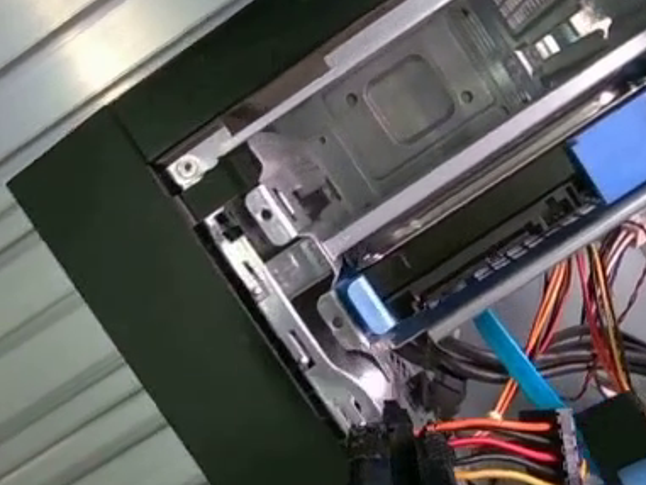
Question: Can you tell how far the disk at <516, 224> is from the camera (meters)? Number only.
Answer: 0.192

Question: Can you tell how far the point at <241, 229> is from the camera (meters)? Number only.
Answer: 0.189

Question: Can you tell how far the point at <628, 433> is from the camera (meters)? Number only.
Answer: 0.141

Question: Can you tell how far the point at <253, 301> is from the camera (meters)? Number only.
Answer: 0.187

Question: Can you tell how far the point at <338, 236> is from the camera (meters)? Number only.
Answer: 0.196

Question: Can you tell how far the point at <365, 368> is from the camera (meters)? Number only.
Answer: 0.199

